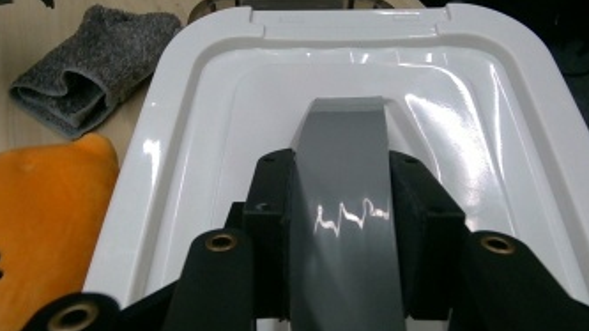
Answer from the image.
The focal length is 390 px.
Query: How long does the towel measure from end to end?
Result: Somewhere around 169 millimeters.
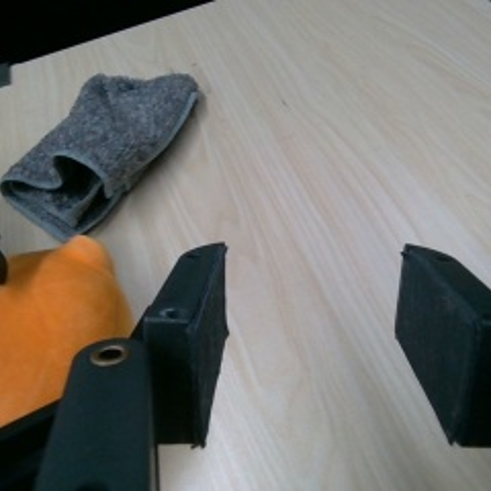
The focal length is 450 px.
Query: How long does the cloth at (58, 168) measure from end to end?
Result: Somewhere around 170 millimeters.
